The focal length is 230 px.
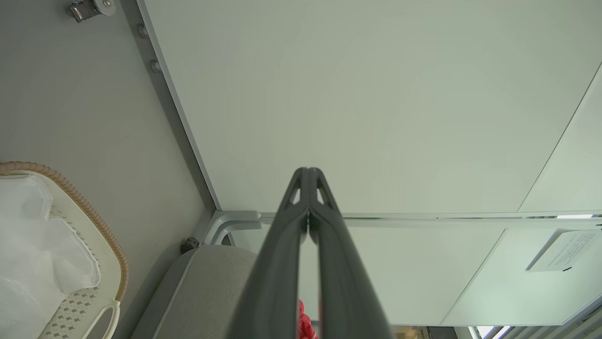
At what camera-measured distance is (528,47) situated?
512mm

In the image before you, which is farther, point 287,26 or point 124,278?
point 287,26

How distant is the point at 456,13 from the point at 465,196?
59.0 cm

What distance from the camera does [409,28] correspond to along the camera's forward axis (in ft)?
1.703

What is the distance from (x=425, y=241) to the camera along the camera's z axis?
3.050 ft

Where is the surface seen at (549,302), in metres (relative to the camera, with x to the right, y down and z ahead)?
(1.331, 0.760, 1.140)

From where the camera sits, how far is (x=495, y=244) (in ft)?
2.974

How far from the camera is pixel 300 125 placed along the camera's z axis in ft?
2.271

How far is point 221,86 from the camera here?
0.636m

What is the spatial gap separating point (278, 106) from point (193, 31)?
0.920 feet

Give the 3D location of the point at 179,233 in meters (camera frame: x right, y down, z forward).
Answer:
(-0.426, 0.251, 0.785)

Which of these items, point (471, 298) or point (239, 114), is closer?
point (239, 114)

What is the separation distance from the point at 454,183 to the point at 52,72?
1.082 metres

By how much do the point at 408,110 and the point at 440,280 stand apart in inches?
36.72

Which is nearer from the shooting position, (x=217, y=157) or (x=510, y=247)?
(x=217, y=157)

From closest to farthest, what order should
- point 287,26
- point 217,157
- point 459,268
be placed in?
point 287,26
point 217,157
point 459,268

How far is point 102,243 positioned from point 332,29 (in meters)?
0.635

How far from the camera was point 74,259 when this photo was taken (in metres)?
0.375

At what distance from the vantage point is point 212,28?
55.2 cm

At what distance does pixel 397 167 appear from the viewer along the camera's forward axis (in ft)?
2.455

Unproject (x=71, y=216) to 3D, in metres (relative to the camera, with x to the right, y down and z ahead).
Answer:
(-0.360, 0.087, 0.339)

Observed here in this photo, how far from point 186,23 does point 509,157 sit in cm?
99.1

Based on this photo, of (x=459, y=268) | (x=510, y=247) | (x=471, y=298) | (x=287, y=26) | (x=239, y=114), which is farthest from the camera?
(x=471, y=298)
